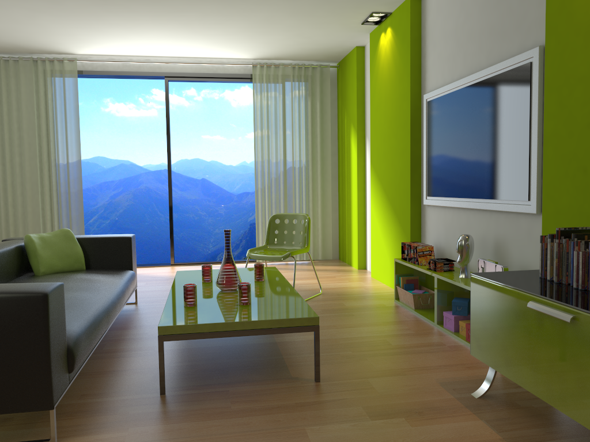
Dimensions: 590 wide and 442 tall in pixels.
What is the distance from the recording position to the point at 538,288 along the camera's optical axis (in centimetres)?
213

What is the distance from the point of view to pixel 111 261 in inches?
168

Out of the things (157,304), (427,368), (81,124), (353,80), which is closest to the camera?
(427,368)

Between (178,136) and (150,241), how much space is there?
2.68 metres

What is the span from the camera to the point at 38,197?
6.16m

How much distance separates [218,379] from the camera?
272cm

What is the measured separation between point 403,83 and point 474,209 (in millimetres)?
1527

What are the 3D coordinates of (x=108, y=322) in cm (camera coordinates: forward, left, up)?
(296, 108, -59)

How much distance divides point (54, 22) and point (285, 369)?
4.14 m

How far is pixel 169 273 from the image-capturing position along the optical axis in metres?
6.08

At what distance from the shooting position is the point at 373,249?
5543mm

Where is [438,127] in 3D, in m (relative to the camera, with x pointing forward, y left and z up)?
(4.09, -1.15, 0.75)

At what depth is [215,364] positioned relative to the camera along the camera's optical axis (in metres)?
2.95

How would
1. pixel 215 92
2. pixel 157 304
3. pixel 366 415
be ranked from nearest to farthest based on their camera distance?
pixel 366 415 < pixel 157 304 < pixel 215 92

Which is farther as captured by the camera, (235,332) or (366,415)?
(235,332)

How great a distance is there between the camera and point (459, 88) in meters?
3.75

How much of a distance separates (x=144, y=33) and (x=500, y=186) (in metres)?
3.97

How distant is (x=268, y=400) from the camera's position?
95.9 inches

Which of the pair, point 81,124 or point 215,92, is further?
point 215,92

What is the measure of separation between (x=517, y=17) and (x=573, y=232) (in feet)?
5.03

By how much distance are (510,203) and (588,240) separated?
1030 millimetres

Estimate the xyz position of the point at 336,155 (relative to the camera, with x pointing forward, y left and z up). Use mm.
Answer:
(6920, -566, 893)

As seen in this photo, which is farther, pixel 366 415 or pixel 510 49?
pixel 510 49
